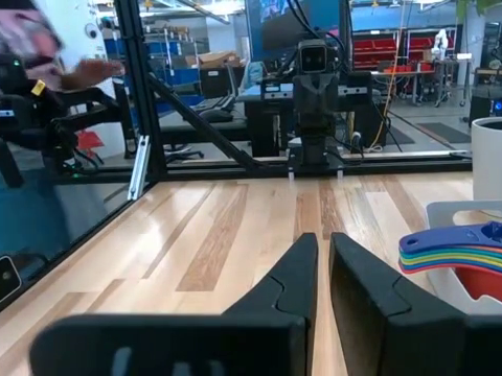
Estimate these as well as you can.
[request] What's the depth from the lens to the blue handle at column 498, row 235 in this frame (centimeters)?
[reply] 33.1
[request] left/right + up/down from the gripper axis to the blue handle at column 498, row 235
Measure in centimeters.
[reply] right: 18.9, then down: 10.1
